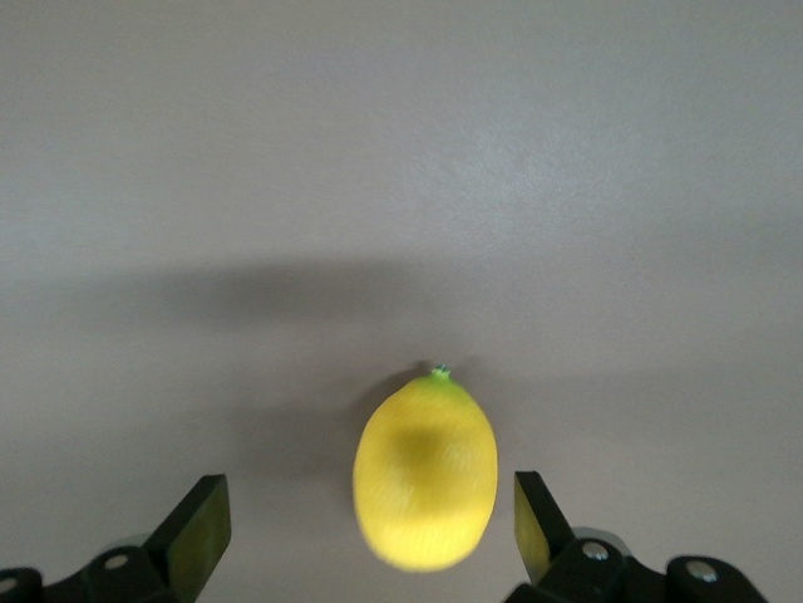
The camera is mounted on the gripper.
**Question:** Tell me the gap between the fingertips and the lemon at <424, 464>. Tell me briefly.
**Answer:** Close to 4.7 cm.

